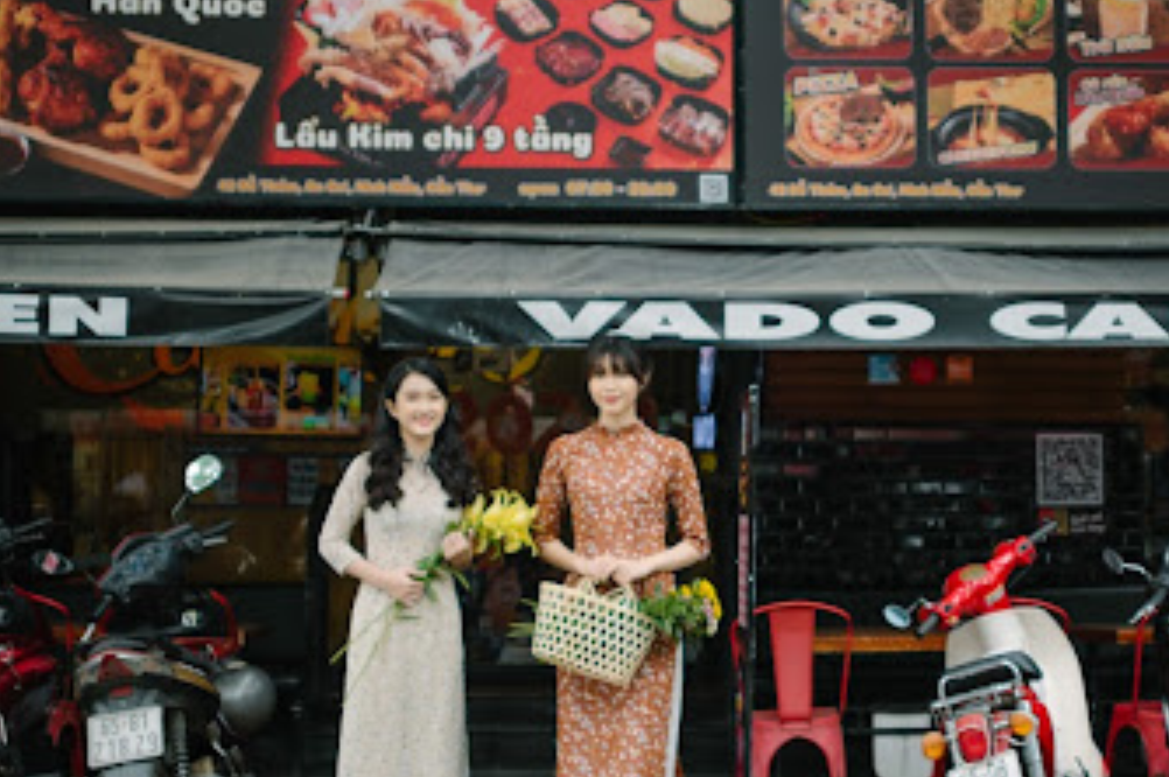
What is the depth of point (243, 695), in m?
6.969
